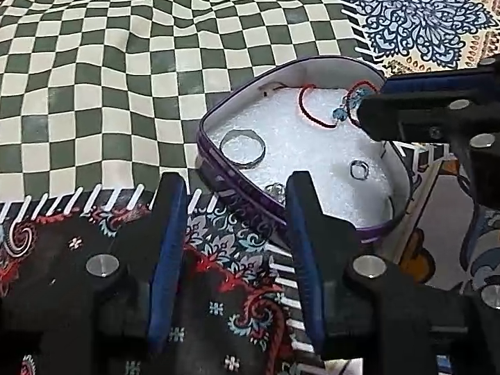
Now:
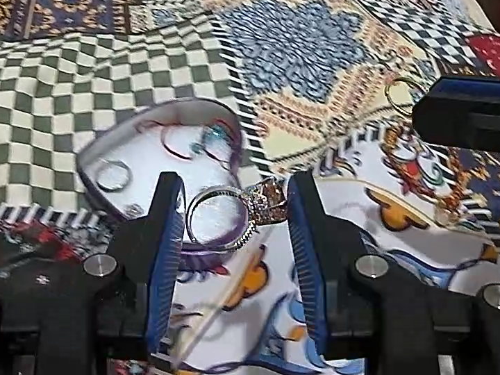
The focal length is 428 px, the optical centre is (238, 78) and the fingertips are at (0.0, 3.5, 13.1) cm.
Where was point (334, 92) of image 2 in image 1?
[463, 58]
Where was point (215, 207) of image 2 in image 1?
[365, 184]
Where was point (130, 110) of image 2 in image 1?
[247, 70]
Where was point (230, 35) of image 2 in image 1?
out of view
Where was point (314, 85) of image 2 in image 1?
[440, 49]
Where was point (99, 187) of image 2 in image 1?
[228, 162]
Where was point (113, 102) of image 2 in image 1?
[225, 60]
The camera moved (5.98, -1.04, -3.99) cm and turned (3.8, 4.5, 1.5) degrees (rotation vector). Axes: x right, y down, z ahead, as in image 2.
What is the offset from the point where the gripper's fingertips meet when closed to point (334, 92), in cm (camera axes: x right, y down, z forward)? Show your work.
Match in image 1: (463, 58)
Lens distortion: too large to triangulate
Depth ≈ 31.2 cm
Right of the camera = (x - centre x) * depth / focal length = (334 - 238) * 31.2 / 428 = 7.0 cm
Down from the camera = (y - centre y) * depth / focal length = (92 - 78) * 31.2 / 428 = 1.0 cm
Offset = (right, down, depth) - fingertips = (7.0, 1.0, 31.2) - (0.0, 3.5, 13.1) = (7.0, -2.5, 18.1) cm
Is that point where the fingertips would close? no
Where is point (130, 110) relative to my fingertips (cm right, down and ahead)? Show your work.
Match in image 1: (247, 70)
Lens distortion: small
Without the rotation = (247, 70) rotated by (-3.8, -4.5, -1.5) degrees = (213, 99)
Parallax in x = 213 - 130 = 83 px
Pixels from centre = 213 - 238 = -25 px
Depth = (focal length * move right - pixels from centre * move ahead) / parallax = (428 * 5.98 - (-25) * (-3.99)) / 83 = (2559.44 - 99.75) / 83 = 2459.69 / 83 = 29.6 cm
Right of the camera ≈ -7.6 cm
Down from the camera ≈ 2.3 cm
Offset = (right, down, depth) - fingertips = (-7.6, 2.3, 29.6) - (0.0, 3.5, 13.1) = (-7.6, -1.2, 16.5) cm
Is that point where the fingertips would close? no
